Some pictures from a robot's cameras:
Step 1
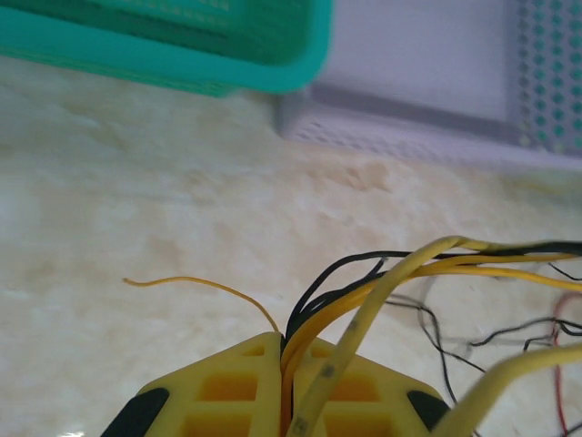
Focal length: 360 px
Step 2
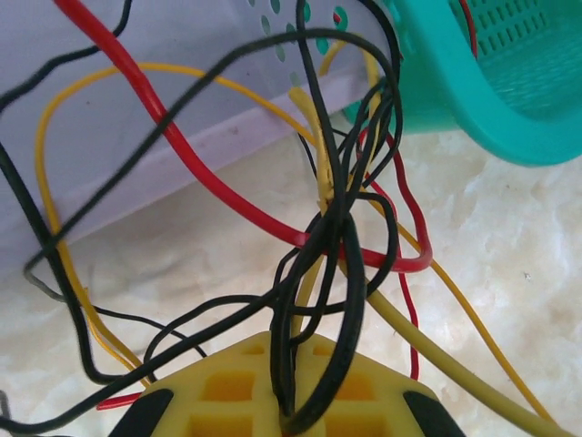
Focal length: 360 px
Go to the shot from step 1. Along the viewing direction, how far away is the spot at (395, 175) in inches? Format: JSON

{"value_in": 12.5}

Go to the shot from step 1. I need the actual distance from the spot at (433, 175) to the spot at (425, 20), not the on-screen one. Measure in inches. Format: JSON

{"value_in": 5.9}

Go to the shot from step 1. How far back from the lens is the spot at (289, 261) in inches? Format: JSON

{"value_in": 11.1}

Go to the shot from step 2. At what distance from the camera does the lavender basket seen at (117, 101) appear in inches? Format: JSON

{"value_in": 6.5}

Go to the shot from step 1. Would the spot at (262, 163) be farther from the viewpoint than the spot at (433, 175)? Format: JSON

{"value": false}

